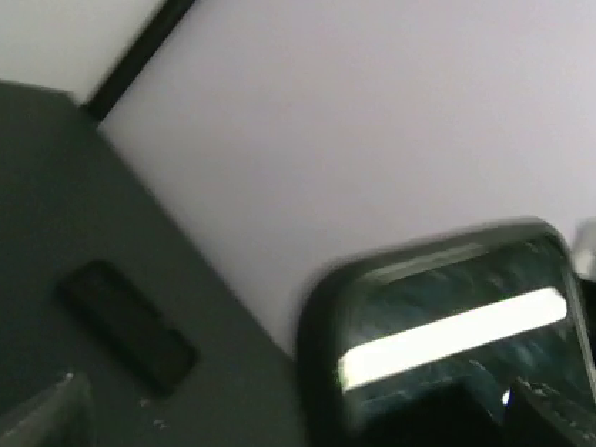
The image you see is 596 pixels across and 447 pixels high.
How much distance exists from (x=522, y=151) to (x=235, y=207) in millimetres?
382

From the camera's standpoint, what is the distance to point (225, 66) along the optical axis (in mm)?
779

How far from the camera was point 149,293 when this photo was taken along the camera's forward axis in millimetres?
617

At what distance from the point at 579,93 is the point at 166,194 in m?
0.562

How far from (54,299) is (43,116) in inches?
12.42

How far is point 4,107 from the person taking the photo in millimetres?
670

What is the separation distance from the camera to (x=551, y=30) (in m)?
0.638

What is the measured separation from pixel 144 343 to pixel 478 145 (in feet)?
1.456

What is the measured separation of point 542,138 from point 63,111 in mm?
620

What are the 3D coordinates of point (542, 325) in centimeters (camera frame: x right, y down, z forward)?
(4.6, 1.9, 10.5)

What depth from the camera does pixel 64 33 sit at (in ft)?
2.325

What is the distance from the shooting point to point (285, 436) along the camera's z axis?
60.8 centimetres

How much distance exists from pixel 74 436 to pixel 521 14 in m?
0.688

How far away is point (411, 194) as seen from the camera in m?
0.709

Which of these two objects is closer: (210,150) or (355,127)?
(355,127)

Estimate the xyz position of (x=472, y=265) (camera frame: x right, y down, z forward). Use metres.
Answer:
(0.031, 0.007, 0.099)

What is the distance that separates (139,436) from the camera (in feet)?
1.539

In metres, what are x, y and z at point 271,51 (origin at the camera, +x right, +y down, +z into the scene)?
(-0.036, -0.232, 0.754)

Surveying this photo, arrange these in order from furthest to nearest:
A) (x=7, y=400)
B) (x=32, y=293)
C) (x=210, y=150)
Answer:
(x=210, y=150), (x=32, y=293), (x=7, y=400)

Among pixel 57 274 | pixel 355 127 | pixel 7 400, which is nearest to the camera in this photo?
pixel 7 400

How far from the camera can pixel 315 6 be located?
72.7 cm

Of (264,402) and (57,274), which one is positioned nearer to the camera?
(57,274)

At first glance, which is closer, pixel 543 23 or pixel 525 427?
pixel 525 427
